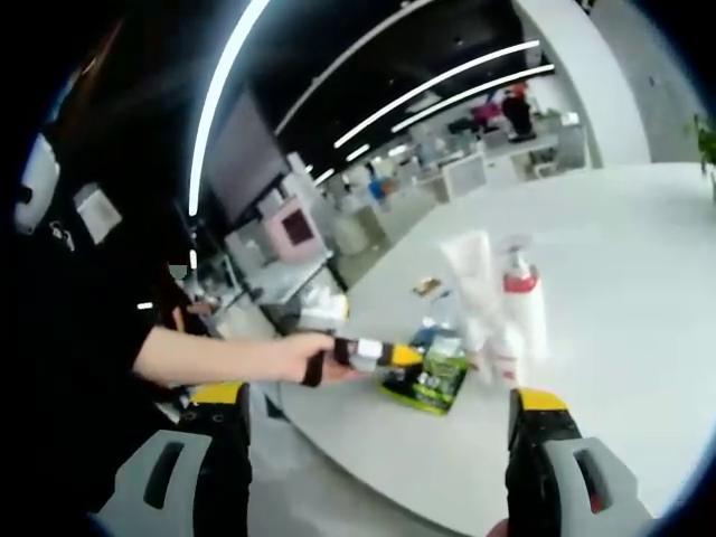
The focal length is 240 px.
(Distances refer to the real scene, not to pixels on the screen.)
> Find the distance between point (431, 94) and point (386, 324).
407.4 centimetres
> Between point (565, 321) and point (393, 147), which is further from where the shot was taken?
Point (393, 147)
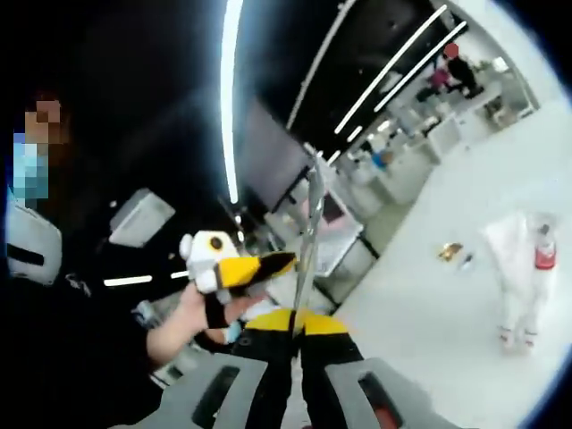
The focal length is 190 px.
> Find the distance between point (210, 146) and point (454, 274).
306.2 centimetres
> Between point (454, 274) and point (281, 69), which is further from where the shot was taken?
Point (281, 69)
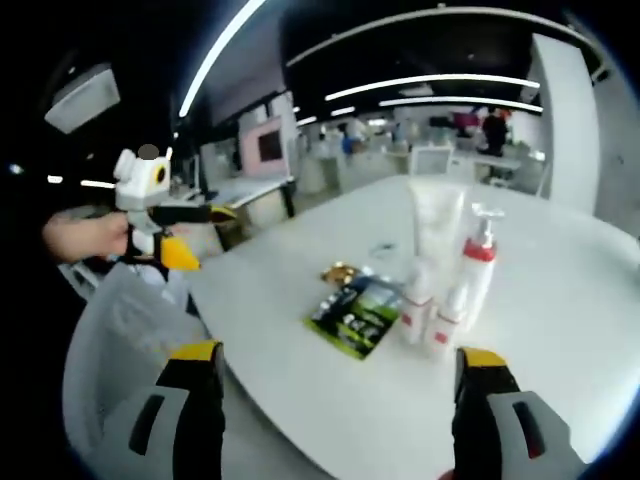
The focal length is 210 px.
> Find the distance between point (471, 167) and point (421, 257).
228.4 centimetres
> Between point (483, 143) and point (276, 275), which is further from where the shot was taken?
Point (483, 143)
